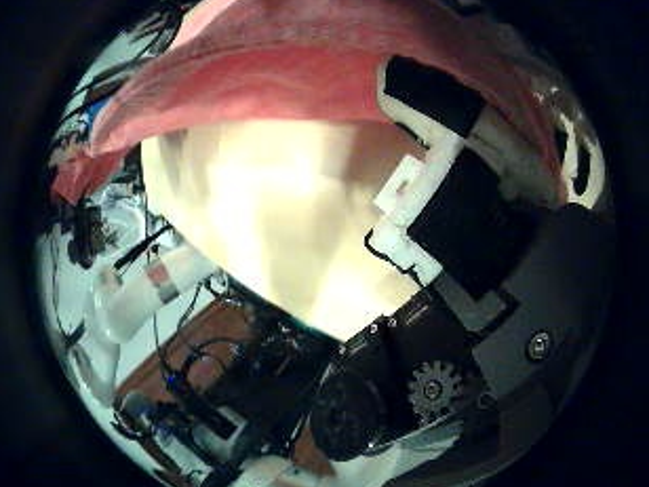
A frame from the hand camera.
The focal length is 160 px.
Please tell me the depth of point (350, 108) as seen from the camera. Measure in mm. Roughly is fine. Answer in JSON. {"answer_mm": 84}
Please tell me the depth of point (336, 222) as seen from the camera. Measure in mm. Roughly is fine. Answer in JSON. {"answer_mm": 127}
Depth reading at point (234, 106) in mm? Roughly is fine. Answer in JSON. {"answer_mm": 110}
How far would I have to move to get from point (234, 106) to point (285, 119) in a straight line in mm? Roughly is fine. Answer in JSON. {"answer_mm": 70}
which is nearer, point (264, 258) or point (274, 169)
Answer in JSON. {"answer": "point (274, 169)"}
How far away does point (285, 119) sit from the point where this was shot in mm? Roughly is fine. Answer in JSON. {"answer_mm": 102}
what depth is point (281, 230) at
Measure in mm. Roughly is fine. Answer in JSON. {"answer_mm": 155}
